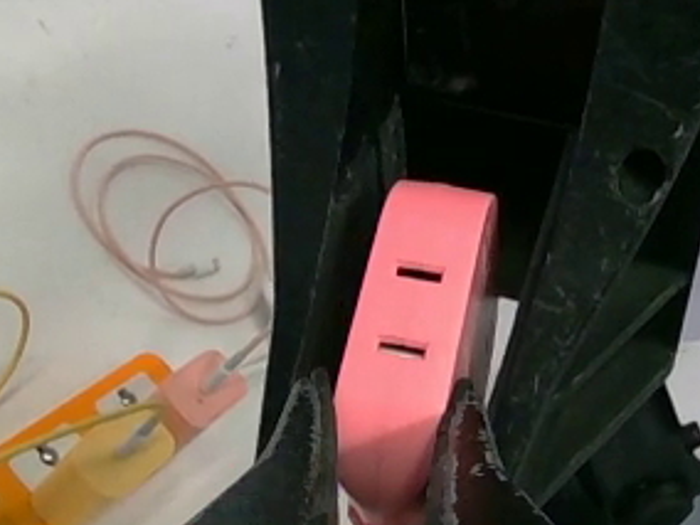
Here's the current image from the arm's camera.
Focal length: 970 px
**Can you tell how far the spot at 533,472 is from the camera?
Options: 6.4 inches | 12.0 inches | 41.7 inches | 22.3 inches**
6.4 inches

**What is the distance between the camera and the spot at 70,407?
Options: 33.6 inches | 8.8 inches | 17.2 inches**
17.2 inches

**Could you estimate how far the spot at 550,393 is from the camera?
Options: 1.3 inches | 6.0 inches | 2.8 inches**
6.0 inches

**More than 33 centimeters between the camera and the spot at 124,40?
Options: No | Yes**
Yes

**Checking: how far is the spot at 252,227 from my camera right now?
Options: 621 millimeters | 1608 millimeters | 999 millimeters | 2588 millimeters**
621 millimeters

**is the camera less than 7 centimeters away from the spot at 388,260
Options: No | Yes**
No

